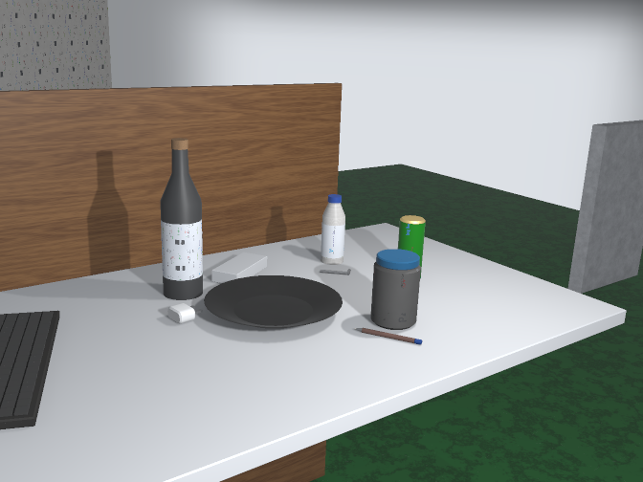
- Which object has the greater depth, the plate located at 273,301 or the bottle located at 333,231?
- the bottle
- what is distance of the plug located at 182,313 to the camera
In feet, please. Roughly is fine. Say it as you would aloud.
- four feet
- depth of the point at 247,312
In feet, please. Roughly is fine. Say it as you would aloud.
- four feet
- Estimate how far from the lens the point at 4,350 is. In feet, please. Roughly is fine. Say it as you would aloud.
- four feet
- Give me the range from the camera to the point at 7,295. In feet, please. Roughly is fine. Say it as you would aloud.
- four feet
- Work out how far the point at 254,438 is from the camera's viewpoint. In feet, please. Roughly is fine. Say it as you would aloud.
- three feet
